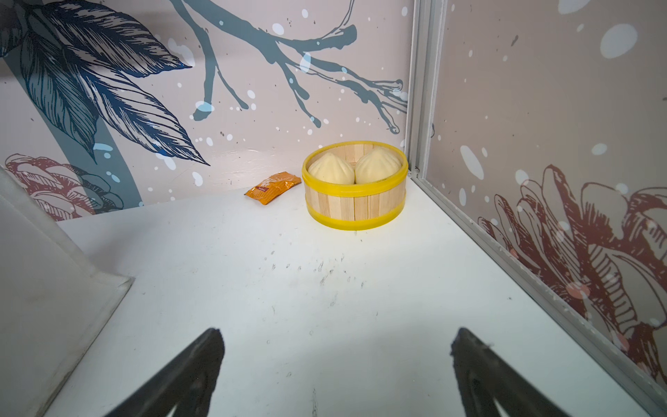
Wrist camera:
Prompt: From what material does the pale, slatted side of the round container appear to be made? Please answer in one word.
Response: Bamboo

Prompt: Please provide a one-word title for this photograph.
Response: Dumplings

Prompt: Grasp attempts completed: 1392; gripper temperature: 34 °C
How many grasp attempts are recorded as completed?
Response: A total of 1392 grasp attempts have been completed.

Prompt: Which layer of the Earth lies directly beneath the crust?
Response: The mantle

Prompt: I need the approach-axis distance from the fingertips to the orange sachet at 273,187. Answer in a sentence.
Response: Moving straight along its axis, the tool tip reaches the level of the orange sachet at 273,187 after 33.9 centimeters.

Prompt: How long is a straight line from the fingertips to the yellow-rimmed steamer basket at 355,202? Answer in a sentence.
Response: The yellow-rimmed steamer basket at 355,202 lies roughly 22.8 centimeters from the fingertips.

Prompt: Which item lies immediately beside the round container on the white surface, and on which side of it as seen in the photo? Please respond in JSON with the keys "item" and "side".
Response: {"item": "orange packet", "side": "left"}

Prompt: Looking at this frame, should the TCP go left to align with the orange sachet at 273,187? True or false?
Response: True

